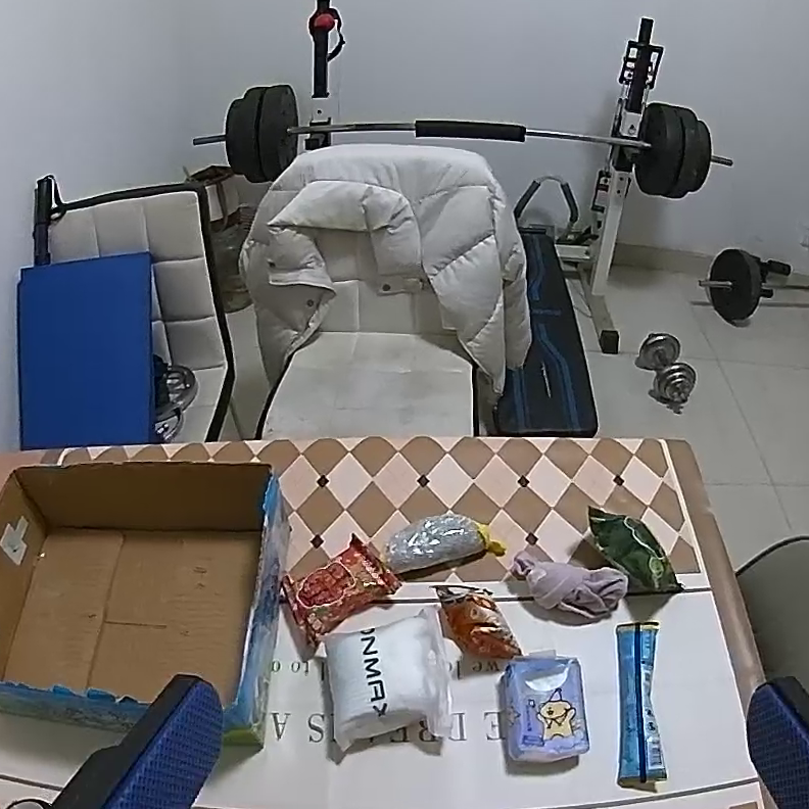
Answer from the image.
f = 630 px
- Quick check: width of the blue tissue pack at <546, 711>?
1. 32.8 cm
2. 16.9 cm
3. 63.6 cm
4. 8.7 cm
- 4. 8.7 cm
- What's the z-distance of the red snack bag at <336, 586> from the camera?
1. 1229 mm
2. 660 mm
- 2. 660 mm
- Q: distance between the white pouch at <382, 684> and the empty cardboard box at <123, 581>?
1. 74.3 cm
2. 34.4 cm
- 2. 34.4 cm
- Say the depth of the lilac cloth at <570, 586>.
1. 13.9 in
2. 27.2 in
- 2. 27.2 in
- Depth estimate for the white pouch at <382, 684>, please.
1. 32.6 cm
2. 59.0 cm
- 2. 59.0 cm
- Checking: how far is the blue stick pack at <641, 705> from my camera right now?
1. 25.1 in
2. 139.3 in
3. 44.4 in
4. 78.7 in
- 1. 25.1 in
